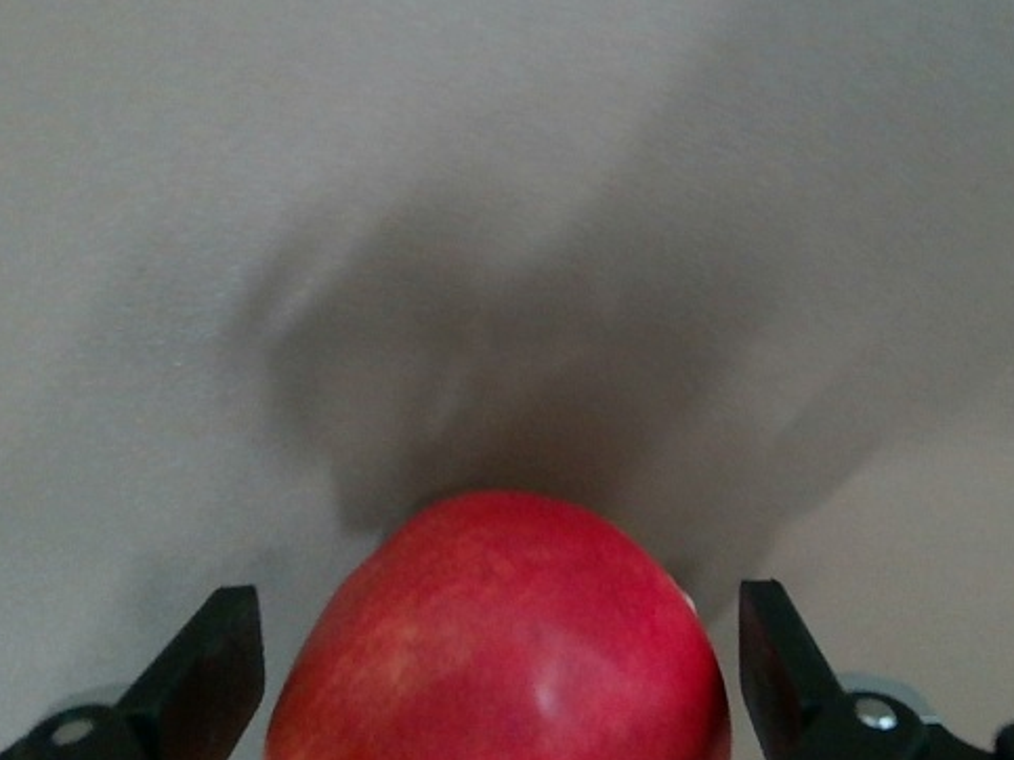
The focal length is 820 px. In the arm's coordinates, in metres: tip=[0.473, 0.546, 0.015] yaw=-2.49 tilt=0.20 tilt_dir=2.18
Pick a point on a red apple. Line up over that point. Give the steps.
Red apple: pixel (496, 664)
Going straight down, the gripper lands at: (504, 564)
Error right in the image ~ 0.003 m
Error up in the image ~ 0.025 m (measured parallel to the ground, though from here the point appears below the landing spot)
Image right, in the arm's axes = (cos(yaw), sin(yaw)) = (cos(-2.49), sin(-2.49)) = (-0.795, -0.606)
Image up, in the arm's axes = (-sin(yaw), cos(yaw)) = (0.606, -0.795)
Move = error right * image right + error up * image up = 0.003 * (-0.795, -0.606) + 0.025 * (0.606, -0.795) = (0.013, -0.022) m
Goal = tip + move = (0.473, 0.546) + (0.013, -0.022) = (0.486, 0.524) m
Distance to move = sqrt(0.013**2 + (-0.022)**2) = 0.026 m
Lined up before moving (within 0.02 m)? 0.026 >= 0.02, so no
